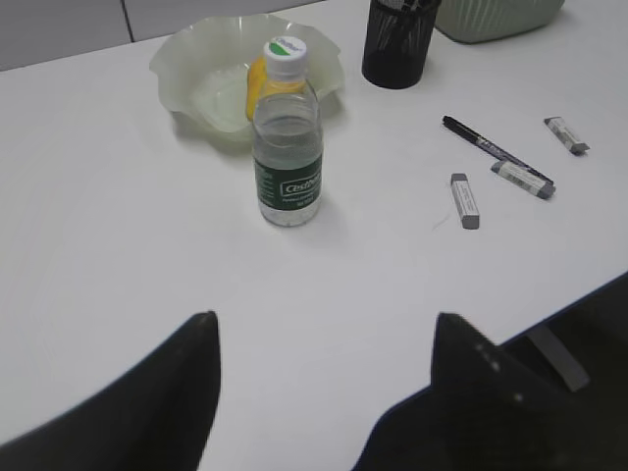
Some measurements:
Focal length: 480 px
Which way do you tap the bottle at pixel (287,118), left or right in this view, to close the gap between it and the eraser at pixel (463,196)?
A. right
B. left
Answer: A. right
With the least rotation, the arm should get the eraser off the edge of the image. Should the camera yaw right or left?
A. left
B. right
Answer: A. left
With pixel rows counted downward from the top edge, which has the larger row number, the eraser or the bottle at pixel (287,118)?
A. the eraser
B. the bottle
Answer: A. the eraser
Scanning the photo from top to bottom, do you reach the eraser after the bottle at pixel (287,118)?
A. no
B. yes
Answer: B. yes
